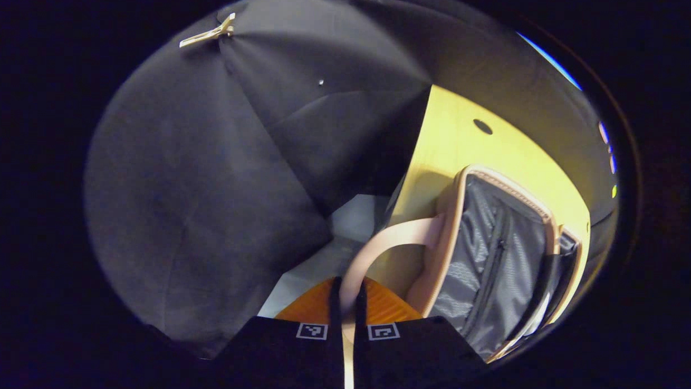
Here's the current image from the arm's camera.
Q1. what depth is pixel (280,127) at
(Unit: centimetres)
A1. 28.6

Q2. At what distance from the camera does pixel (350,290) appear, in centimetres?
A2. 10.9

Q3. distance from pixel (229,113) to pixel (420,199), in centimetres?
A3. 29.4

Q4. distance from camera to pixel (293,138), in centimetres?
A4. 32.0

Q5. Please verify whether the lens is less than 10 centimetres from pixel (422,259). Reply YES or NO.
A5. NO

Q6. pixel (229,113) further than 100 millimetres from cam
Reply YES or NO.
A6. YES

